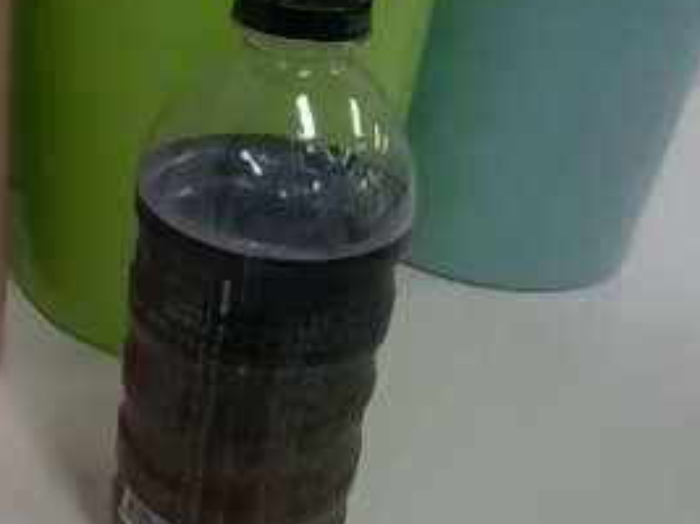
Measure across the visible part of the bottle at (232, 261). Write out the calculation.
Actual span ≈ 6.2 cm
Opposite edges: (137, 254), (395, 275)
Apparent span = √((395 − 137)² + (275 − 254)²) = 259 px
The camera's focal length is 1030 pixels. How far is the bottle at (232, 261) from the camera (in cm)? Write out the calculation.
Distance from the camera = focal length × actual span / apparent span = 1030 × 6.2 / 259 = 24.7 cm
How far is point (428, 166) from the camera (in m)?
0.445
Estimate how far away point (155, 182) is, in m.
0.239
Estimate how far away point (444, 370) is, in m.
0.406
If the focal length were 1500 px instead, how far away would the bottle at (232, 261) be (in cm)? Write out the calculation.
Distance from the camera = focal length × actual span / apparent span = 1500 × 6.2 / 259 = 35.9 cm
